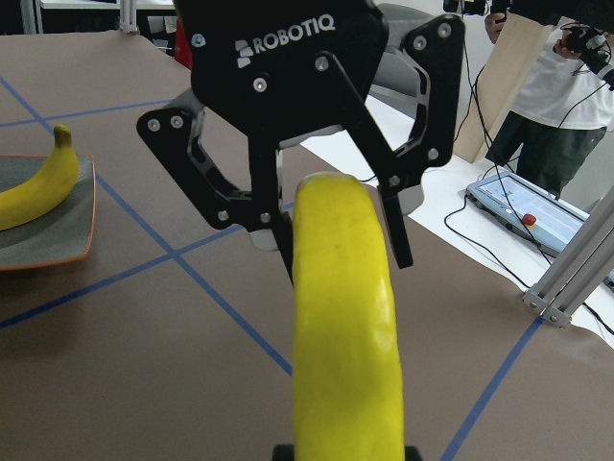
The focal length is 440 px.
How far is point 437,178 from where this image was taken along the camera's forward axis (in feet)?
3.88

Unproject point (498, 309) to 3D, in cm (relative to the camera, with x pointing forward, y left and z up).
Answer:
(65.1, -28.1, -11.9)

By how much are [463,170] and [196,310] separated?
969 millimetres

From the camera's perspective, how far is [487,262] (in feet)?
3.07

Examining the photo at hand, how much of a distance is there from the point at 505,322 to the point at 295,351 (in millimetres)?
583

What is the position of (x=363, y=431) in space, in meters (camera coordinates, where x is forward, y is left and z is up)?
(0.122, -0.015, -0.056)

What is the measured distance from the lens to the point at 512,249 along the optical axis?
3.259 ft

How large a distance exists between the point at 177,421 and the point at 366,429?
1.152 ft

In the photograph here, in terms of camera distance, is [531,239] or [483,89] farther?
[483,89]

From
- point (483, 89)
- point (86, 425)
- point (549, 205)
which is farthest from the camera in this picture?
point (483, 89)

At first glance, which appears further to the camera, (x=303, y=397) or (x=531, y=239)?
(x=531, y=239)

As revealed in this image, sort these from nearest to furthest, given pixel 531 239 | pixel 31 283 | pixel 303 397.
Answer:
pixel 303 397, pixel 31 283, pixel 531 239

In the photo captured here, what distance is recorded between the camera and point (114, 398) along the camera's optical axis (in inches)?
16.58

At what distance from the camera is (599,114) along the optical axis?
1307mm

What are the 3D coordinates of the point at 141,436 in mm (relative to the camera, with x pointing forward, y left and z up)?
(400, 150, -188)

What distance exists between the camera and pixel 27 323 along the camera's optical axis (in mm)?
461

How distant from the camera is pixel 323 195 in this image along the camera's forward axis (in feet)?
0.55

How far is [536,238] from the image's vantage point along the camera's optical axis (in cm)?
101.1

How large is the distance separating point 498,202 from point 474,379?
2.166 feet

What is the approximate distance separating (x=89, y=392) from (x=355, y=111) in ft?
1.28

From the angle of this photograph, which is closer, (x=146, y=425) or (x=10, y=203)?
(x=146, y=425)

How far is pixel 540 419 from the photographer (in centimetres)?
51.6

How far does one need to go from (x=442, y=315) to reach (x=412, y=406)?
16.3 centimetres
